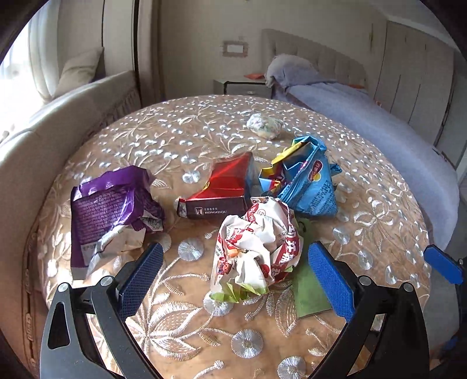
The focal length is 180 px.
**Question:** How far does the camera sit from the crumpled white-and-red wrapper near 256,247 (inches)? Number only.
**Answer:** 4.2

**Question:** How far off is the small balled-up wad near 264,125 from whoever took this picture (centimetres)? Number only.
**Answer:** 29.2

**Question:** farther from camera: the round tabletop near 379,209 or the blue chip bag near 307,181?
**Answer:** round tabletop

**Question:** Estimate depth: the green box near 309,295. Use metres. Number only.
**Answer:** 0.109

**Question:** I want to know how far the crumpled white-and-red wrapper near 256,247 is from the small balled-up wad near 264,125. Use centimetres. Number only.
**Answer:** 24.3

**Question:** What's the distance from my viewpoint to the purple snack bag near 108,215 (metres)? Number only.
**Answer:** 0.126

